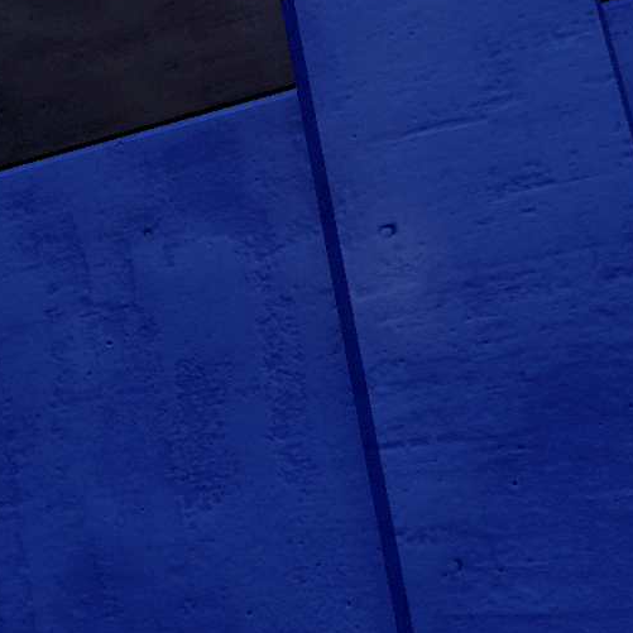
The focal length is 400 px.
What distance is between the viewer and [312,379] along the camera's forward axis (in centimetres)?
179

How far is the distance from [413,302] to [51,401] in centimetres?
182

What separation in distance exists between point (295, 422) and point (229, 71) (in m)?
1.71

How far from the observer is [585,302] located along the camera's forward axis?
1208mm

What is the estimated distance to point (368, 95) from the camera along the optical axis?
1.35 meters

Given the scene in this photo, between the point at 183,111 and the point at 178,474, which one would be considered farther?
the point at 183,111

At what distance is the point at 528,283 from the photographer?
123 centimetres

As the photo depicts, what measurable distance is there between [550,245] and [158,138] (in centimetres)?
180

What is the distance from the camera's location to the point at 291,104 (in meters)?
1.93

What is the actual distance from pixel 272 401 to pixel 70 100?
1.88 meters

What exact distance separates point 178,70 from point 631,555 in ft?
8.56

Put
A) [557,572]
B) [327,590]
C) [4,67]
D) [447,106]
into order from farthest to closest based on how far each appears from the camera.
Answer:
[4,67] → [327,590] → [447,106] → [557,572]

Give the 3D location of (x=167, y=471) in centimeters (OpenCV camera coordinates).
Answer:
(-69, 72, 185)

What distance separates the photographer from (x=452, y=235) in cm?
128

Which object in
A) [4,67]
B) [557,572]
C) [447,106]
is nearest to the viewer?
[557,572]

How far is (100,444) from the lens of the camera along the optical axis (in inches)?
74.9

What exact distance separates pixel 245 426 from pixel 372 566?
2.61 feet

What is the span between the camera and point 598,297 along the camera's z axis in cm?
121

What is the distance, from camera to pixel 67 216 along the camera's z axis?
204 cm

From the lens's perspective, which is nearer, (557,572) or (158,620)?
(557,572)

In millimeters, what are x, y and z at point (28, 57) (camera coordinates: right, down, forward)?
(-1550, -1390, 2154)

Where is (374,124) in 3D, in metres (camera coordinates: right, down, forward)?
(0.19, -0.63, 1.34)

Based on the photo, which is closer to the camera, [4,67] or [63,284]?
[63,284]
